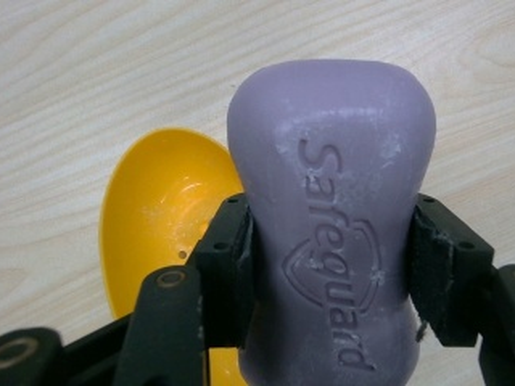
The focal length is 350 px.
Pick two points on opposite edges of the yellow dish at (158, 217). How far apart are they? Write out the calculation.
Real size ≈ 7.2 cm
Edge pixels: (103, 271), (209, 138)
Size in pixels = √((209 - 103)² + (271 - 138)²) = 170 px
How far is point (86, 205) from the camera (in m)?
0.195
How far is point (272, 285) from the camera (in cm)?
7.6
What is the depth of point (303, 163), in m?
0.067
